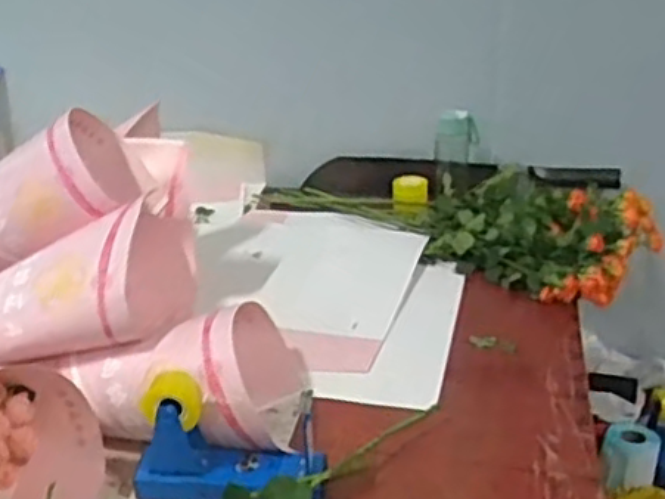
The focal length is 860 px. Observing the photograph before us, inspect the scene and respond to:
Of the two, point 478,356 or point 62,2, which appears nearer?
point 478,356

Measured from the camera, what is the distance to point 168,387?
0.882m

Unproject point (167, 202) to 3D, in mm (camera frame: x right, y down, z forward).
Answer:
(-245, -67, 1226)

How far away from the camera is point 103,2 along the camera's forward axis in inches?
64.46

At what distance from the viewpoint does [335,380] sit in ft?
3.691

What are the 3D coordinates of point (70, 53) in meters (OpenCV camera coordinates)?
(-0.569, -0.419, 1.790)

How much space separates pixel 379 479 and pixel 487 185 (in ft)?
2.550

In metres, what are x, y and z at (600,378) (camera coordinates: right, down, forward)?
(0.487, 0.244, 1.686)

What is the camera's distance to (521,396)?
3.547 ft

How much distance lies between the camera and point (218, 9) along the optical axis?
1549mm

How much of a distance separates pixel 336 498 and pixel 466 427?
0.195 metres

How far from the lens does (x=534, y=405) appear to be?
41.96 inches

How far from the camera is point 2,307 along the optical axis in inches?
39.29

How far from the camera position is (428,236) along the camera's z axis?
1.487 metres

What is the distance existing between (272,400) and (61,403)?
10.66 inches

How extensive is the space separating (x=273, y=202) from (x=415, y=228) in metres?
0.306

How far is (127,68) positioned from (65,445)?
3.370ft

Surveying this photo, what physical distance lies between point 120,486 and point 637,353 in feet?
3.684

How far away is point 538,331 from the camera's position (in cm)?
123.7
